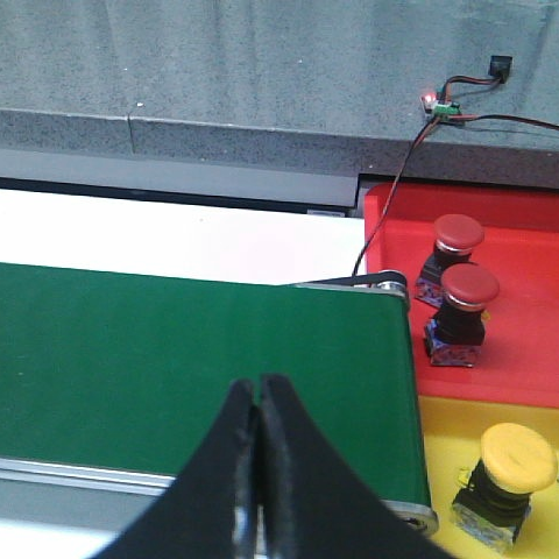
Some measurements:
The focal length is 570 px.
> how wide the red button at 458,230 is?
1.4 in
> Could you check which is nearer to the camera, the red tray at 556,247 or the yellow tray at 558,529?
The yellow tray
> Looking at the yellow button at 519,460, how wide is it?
1.5 in
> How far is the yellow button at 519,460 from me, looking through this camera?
11.7 in
